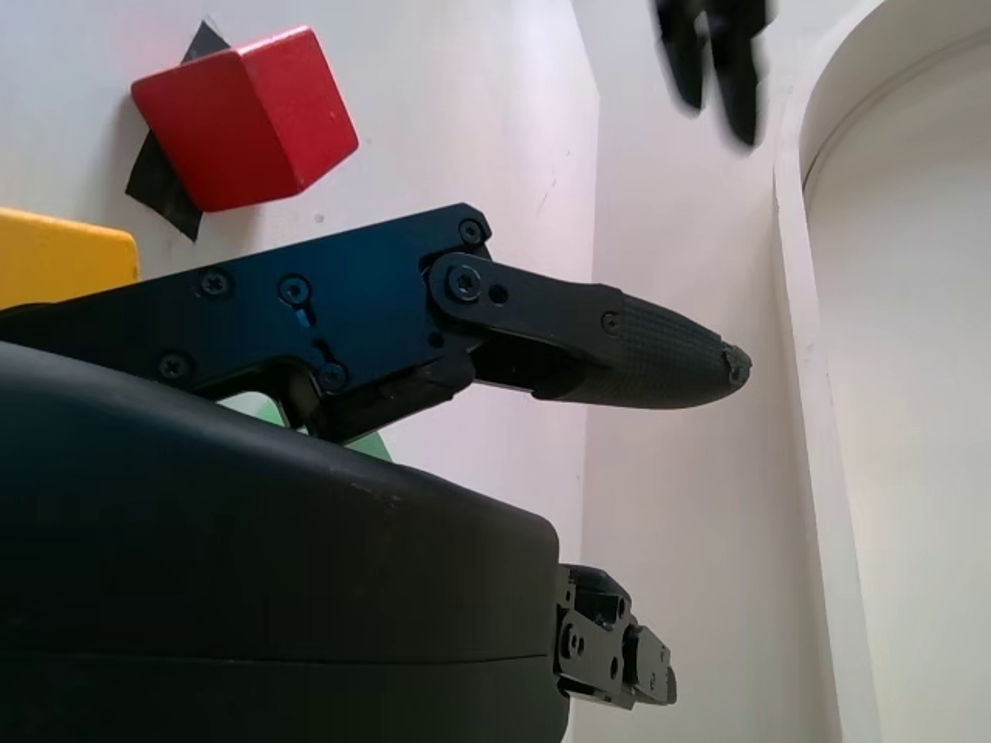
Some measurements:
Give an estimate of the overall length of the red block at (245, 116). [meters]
0.065 m
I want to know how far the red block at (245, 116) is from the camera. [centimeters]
19.5 cm
